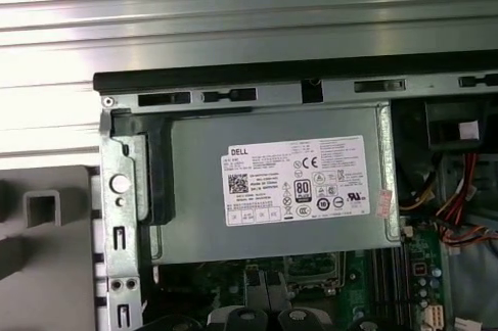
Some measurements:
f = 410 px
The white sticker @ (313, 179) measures 1.7 inches across.
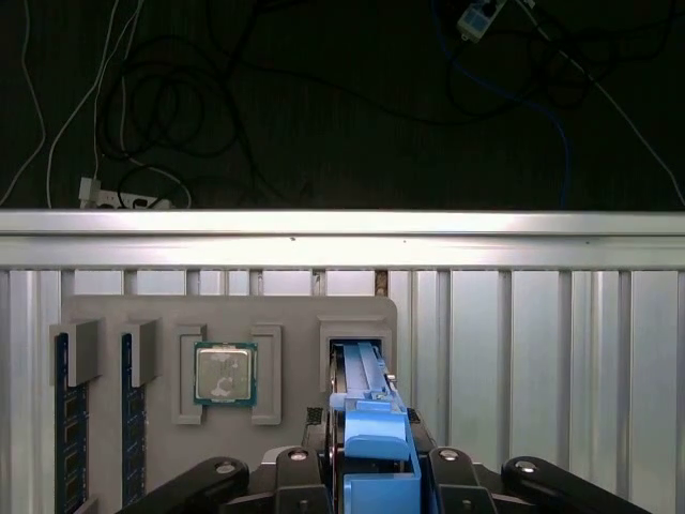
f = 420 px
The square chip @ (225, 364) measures 1.4 inches across.
